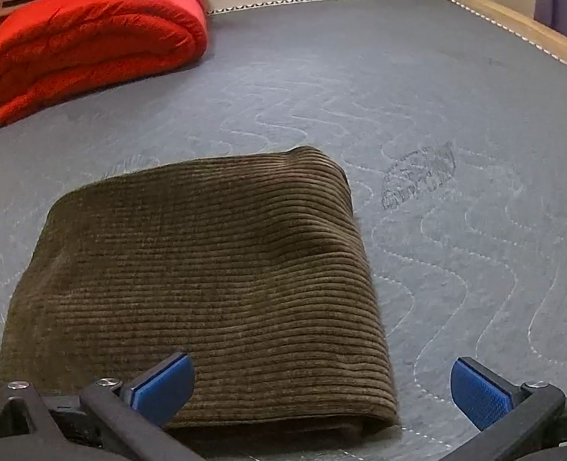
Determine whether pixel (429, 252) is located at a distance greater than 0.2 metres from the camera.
yes

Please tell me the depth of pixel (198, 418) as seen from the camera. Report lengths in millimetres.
250

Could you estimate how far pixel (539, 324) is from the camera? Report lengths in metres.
0.317

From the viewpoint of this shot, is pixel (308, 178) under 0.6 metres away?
yes

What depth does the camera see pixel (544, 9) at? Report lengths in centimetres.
97.0

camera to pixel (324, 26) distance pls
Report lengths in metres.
1.014

